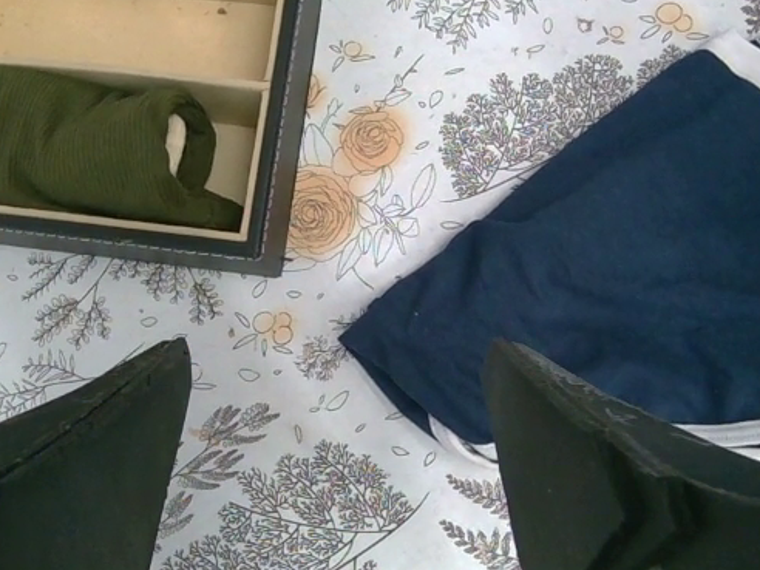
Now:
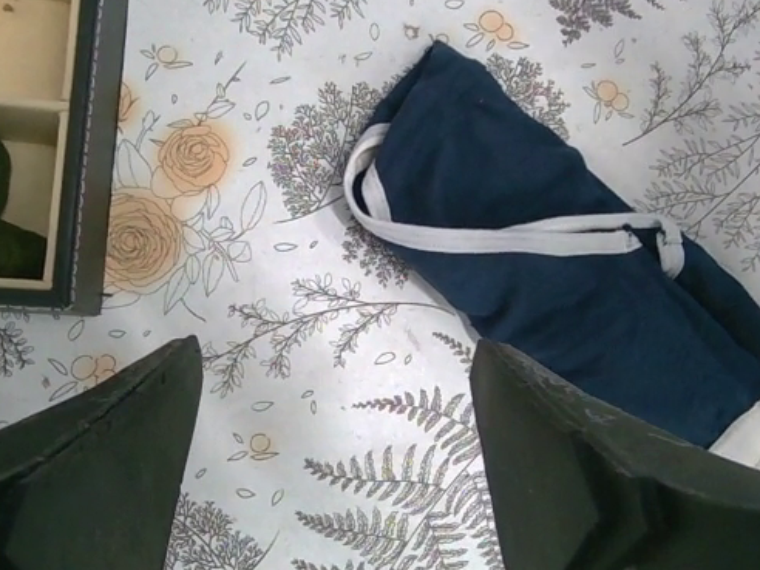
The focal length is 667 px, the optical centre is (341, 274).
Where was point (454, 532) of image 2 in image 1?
hidden
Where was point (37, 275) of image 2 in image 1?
[235, 229]
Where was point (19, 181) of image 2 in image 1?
[221, 156]
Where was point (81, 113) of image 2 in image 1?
[279, 92]
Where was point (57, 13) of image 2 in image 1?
[262, 13]
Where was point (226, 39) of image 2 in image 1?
[406, 35]
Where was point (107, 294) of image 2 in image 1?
[288, 258]
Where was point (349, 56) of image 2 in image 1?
[522, 49]
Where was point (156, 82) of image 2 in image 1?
[341, 73]
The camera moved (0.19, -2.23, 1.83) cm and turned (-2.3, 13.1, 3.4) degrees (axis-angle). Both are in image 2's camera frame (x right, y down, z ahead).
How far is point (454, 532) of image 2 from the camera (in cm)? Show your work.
In image 1: hidden, so can't triangulate
Estimated depth ≈ 26.1 cm
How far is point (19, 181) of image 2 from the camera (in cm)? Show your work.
In image 1: (221, 156)
Lens distortion: small
Without the rotation = (221, 156) rotated by (2.3, -13.1, -3.4) degrees = (44, 131)
Shift in y = 131 − 181 = -50 px
Pixels from centre = 131 − 274 = -143 px
Depth = (focal length × move down − pixels from centre × move ahead) ÷ shift = (667 × (-2.23) − (-143) × 1.83) ÷ (-50) = (-1487.41 − (-261.69)) ÷ (-50) = -1225.72 ÷ (-50) = 24.5 cm
